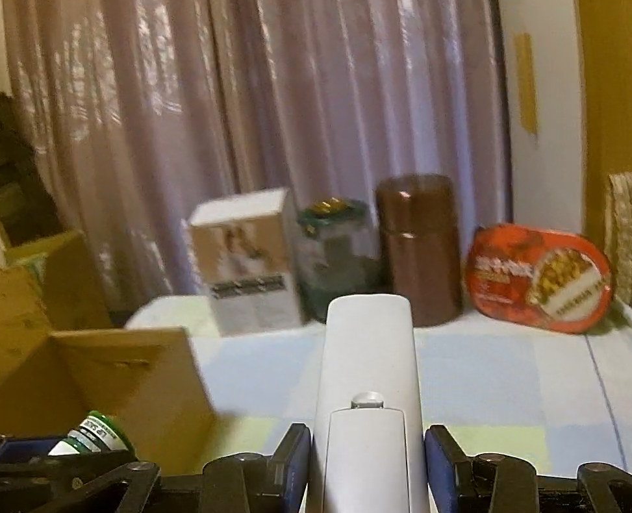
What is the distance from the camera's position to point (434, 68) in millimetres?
1368

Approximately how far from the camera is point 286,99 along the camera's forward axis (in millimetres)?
1504

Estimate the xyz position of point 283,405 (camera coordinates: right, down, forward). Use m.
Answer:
(-0.040, 0.175, 0.556)

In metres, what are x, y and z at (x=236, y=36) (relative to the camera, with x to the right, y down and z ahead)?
(-0.261, -0.699, 1.414)

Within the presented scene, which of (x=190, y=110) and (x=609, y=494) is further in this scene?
(x=190, y=110)

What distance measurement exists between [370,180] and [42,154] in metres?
1.42

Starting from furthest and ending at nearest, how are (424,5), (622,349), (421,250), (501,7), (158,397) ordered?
(424,5)
(501,7)
(421,250)
(622,349)
(158,397)

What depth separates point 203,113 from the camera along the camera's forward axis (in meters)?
1.62

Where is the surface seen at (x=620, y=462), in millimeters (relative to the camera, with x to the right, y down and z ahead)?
(286, 188, 362)

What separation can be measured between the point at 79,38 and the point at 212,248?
1465 mm

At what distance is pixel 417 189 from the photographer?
0.62m

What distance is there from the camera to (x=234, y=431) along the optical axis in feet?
1.73

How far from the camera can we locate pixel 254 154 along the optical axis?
1557 millimetres

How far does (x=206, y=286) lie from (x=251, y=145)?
93.6 cm

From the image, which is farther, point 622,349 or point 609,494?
point 622,349

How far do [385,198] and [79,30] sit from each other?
5.250 ft

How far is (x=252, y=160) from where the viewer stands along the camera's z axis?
5.120ft

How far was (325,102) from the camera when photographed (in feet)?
4.99

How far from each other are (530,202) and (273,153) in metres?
0.83

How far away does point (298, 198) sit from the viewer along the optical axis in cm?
160.9

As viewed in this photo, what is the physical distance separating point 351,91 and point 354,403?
1.43 metres

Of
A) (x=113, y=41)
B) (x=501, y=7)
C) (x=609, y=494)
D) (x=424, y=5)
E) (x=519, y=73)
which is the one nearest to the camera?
(x=609, y=494)

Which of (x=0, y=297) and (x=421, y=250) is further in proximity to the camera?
(x=0, y=297)
